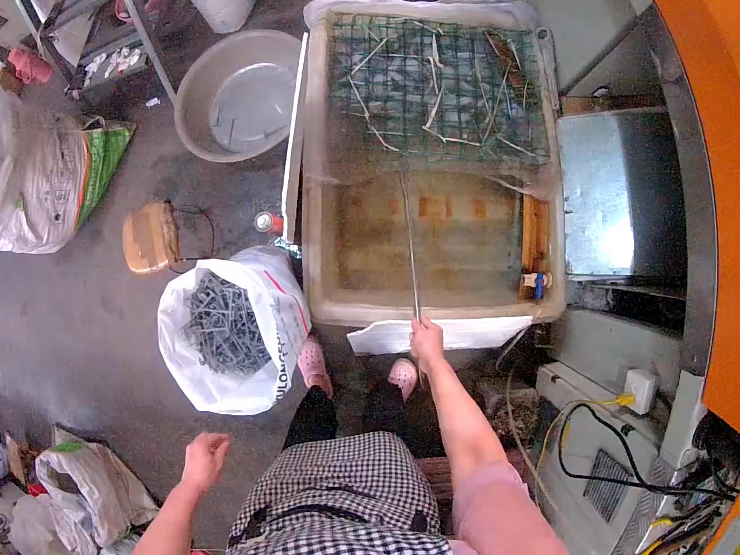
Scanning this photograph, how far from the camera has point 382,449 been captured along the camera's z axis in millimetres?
683

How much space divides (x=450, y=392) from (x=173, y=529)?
47.5 centimetres

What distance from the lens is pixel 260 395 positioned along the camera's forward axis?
711mm

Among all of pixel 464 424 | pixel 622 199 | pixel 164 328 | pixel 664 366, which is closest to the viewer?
pixel 464 424

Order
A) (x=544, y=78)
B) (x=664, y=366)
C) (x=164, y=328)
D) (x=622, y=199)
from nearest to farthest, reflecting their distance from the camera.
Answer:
(x=664, y=366), (x=164, y=328), (x=622, y=199), (x=544, y=78)

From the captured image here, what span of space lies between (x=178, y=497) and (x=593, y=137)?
1314mm

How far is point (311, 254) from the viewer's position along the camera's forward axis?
0.972 metres

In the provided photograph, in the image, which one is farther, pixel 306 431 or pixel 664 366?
pixel 306 431

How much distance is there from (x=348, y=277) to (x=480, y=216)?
0.485m

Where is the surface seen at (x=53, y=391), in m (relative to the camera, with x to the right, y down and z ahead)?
(-1.844, 0.693, 1.281)

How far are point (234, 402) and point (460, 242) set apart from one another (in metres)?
0.839

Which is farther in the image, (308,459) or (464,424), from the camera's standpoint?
(308,459)

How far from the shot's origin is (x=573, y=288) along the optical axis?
1.051 meters

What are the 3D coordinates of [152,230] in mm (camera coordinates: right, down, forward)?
(-703, -150, 947)

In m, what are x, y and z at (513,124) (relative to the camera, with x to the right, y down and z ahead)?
(0.462, -0.484, 0.953)

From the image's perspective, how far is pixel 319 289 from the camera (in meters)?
0.971

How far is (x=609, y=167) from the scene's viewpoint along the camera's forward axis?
81.8 centimetres

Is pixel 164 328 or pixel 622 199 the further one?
pixel 622 199

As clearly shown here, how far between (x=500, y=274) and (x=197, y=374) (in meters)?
0.959

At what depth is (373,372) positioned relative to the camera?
1.174 metres

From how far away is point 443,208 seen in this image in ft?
3.671

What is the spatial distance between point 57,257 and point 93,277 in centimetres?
34.8

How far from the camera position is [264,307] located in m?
0.702
